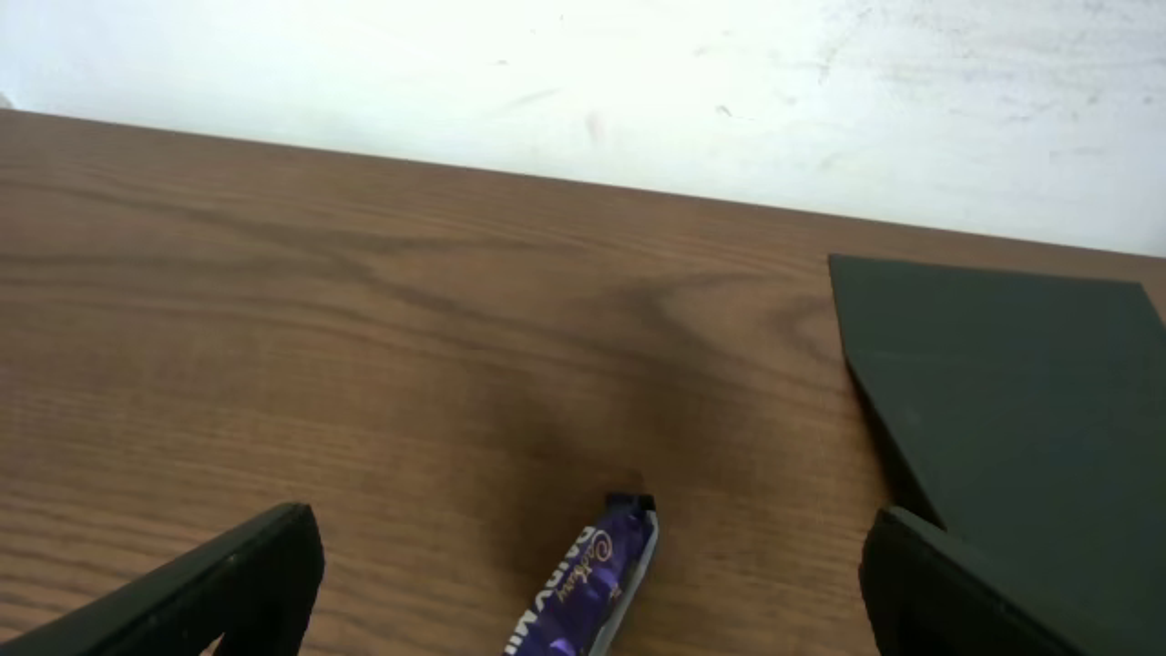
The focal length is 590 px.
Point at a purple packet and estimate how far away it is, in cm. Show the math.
Pixel: (569, 625)
Opposite edges: (558, 565), (628, 600)
Span in pixels = sqrt((628 - 558)^2 + (600 - 565)^2) = 78 px
Real span: about 3.3 cm
Distance = focal length * real span / span in pixels = 590 * 3.3 / 78 = 25.0 cm
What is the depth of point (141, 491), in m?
0.285
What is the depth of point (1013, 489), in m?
0.294
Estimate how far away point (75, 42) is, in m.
0.436
